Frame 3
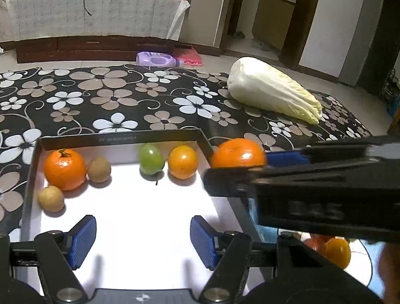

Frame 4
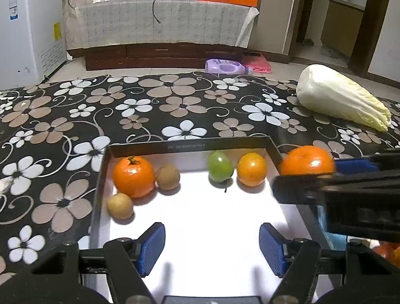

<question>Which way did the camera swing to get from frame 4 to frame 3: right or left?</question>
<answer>Right</answer>
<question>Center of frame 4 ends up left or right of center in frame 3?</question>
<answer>Left</answer>
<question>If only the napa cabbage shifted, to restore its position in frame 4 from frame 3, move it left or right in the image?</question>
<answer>Right</answer>
